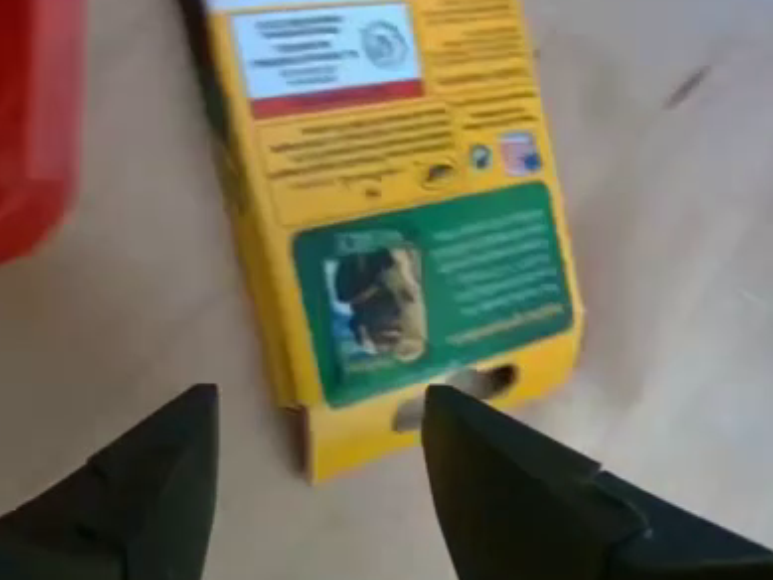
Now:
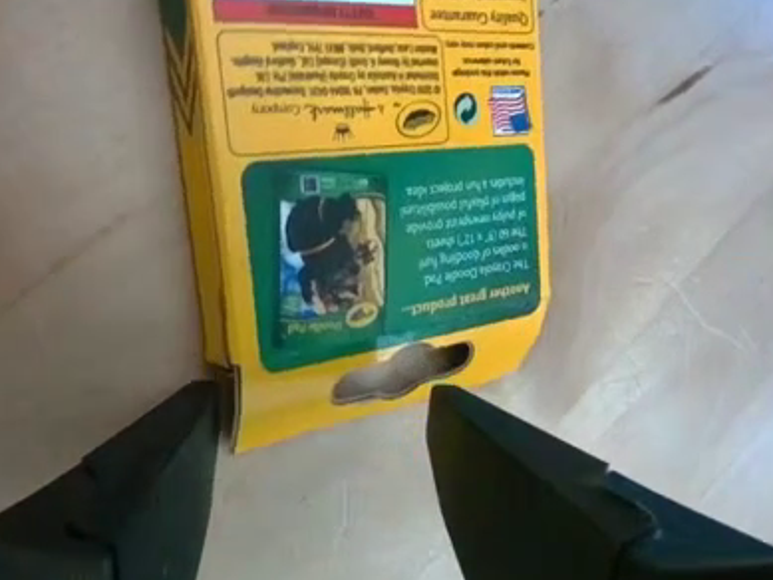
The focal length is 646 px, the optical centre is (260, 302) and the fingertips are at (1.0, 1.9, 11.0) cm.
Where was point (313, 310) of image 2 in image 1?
[365, 350]
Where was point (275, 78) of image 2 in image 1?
[308, 158]
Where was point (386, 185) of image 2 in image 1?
[416, 234]
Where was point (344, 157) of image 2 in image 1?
[377, 216]
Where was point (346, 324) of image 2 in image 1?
[397, 360]
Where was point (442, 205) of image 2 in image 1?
[469, 244]
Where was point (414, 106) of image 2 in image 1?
[432, 162]
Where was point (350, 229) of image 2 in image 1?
[389, 276]
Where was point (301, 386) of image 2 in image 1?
[362, 419]
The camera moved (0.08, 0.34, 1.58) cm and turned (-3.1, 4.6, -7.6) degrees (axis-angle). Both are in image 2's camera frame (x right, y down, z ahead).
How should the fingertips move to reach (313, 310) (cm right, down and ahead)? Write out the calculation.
In image 1: (365, 350)
Lens distortion: small, but there's too little parallax to triangulate reliably
Depth ≈ 10.5 cm
Right of the camera = (x - centre x) × depth / focal length = (313 - 260) × 10.5 / 646 = 0.9 cm
Down from the camera = (y - centre y) × depth / focal length = (310 - 302) × 10.5 / 646 = 0.1 cm
From the fingertips = (right, down, depth) - fingertips = (0.9, 0.1, 10.5) - (1.0, 1.9, 11.0) = (-0.1, -1.8, -0.5) cm
Between the fingers? no
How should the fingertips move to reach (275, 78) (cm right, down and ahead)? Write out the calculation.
In image 1: (308, 158)
Lens distortion: small
Corrected for the turn = (308, 158) rotated by (3.1, -4.6, 7.6) degrees = (278, 126)
Shift in y = 126 - 78 = 48 px
Pixels from centre = 126 - 302 = -176 px
Depth = (focal length × move down - pixels from centre × move ahead) / shift = (646 × 0.34 - (-176) × 1.58) / 48 = (219.64 - (-278.08)) / 48 = 497.72 / 48 = 10.4 cm
Right of the camera = (x - centre x) × depth / focal length = (275 - 260) × 10.4 / 646 = 0.2 cm
Down from the camera = (y - centre y) × depth / focal length = (78 - 302) × 10.4 / 646 = -3.6 cm
From the fingertips = (right, down, depth) - fingertips = (0.2, -3.6, 10.4) - (1.0, 1.9, 11.0) = (-0.8, -5.5, -0.6) cm
Between the fingers? no
